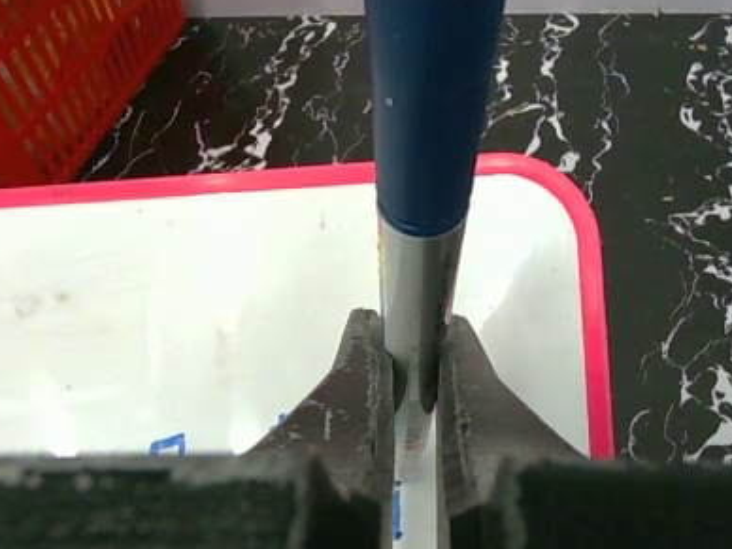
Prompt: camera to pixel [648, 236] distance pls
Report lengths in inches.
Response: 16.1 inches.

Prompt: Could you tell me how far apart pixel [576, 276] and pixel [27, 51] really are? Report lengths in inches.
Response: 16.5 inches.

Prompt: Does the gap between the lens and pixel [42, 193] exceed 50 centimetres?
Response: No.

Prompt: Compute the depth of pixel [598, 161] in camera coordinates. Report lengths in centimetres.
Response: 45.7 centimetres.

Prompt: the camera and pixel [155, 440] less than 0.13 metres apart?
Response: No.

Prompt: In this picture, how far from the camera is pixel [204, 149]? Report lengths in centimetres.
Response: 54.8 centimetres.

